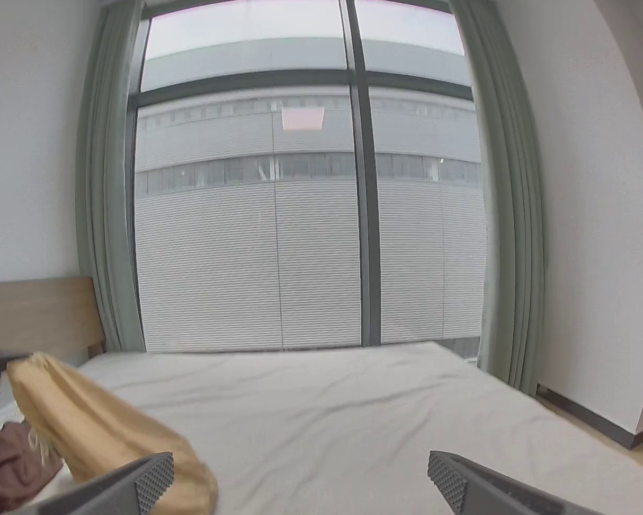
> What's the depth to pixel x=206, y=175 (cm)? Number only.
158.4
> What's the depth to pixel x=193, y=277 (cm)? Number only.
151.6
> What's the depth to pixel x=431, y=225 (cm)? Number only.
158.2
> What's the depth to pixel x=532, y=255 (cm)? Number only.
145.0
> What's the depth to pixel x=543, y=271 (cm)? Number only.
145.0
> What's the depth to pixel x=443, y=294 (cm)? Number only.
155.3
